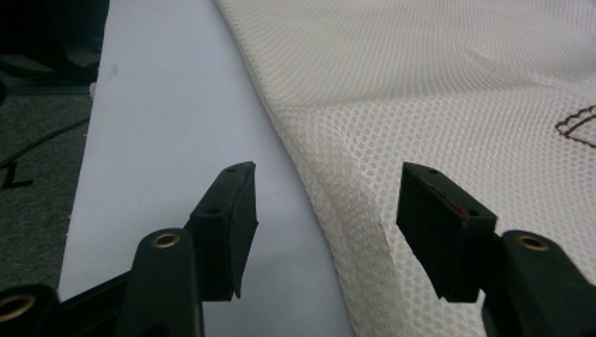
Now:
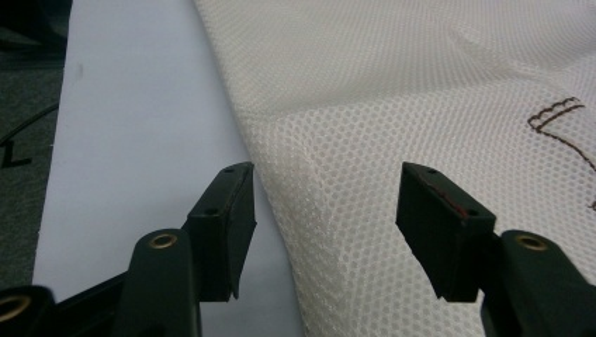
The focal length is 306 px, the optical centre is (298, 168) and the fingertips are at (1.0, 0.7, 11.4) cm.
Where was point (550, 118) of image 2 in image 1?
[577, 124]
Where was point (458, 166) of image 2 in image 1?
[492, 166]
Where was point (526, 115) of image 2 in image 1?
[553, 121]
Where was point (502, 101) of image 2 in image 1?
[529, 106]
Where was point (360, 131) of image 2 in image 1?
[397, 126]
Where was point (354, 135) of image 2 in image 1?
[392, 129]
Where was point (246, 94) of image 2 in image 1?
[280, 92]
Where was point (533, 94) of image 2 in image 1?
[558, 101]
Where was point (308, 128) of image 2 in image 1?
[347, 121]
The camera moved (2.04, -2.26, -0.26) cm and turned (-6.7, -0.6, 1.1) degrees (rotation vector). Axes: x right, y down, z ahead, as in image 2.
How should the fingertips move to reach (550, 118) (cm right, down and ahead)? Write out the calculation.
In image 1: (577, 124)
Lens distortion: small
Without the rotation = (577, 124) rotated by (6.7, 0.6, -1.1) degrees = (589, 80)
Shift in x = 589 - 550 = 39 px
Pixels from centre = 589 - 298 = 291 px
Depth = (focal length × move right - pixels from centre × move ahead) / shift = (306 × 2.04 - 291 × (-0.26)) / 39 = (624.24 - (-75.66)) / 39 = 699.9 / 39 = 17.9 cm
Right of the camera ≈ 14.9 cm
Down from the camera ≈ -3.0 cm
From the fingertips = (right, down, depth) - fingertips = (14.9, -3.0, 17.9) - (1.0, 0.7, 11.4) = (13.9, -3.7, 6.5) cm
Between the fingers? no
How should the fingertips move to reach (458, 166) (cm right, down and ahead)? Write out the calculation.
In image 1: (492, 166)
Lens distortion: small
Without the rotation = (492, 166) rotated by (6.7, 0.6, -1.1) degrees = (498, 126)
Shift in x = 498 - 458 = 40 px
Pixels from centre = 498 - 298 = 200 px
Depth = (focal length × move right - pixels from centre × move ahead) / shift = (306 × 2.04 - 200 × (-0.26)) / 40 = (624.24 - (-52)) / 40 = 676.24 / 40 = 16.9 cm
Right of the camera = (x - centre x) × depth / focal length = (458 - 298) × 16.9 / 306 = 8.8 cm
Down from the camera = (y - centre y) × depth / focal length = (166 - 168) × 16.9 / 306 = -0.1 cm
From the fingertips = (right, down, depth) - fingertips = (8.8, -0.1, 16.9) - (1.0, 0.7, 11.4) = (7.8, -0.8, 5.5) cm
Between the fingers? no
